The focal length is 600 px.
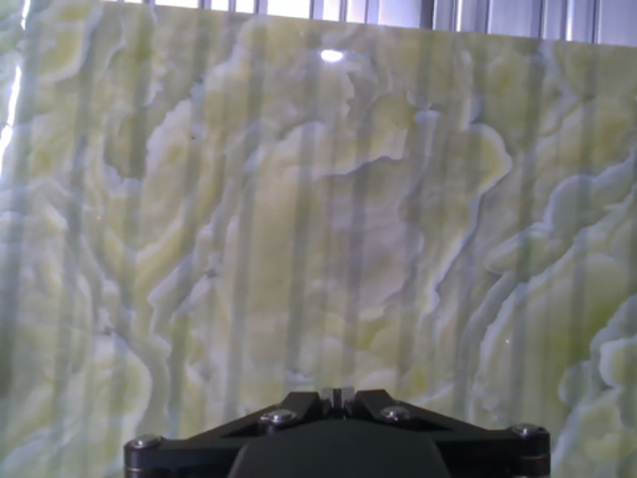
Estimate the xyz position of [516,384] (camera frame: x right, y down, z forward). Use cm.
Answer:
(14.1, 10.3, 42.1)

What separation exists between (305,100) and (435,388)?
0.225 m

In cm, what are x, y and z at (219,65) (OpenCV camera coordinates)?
(-7.0, -12.4, 43.2)

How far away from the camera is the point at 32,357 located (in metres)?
0.432

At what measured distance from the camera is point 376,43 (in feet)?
1.406

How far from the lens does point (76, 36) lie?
43.5 centimetres

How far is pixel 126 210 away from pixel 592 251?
1.091ft

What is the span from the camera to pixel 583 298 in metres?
0.421

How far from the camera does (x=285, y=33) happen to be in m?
0.431

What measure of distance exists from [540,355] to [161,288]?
0.896ft

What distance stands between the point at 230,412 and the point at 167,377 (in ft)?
0.164

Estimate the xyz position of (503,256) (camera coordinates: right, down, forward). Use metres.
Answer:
(0.132, 0.013, 0.422)

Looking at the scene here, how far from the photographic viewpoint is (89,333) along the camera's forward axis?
431 mm

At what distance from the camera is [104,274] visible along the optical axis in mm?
431

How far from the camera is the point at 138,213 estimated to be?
1.416 ft

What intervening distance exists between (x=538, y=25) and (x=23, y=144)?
14.84 inches

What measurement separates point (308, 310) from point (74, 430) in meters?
0.182

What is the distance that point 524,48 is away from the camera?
0.425 m
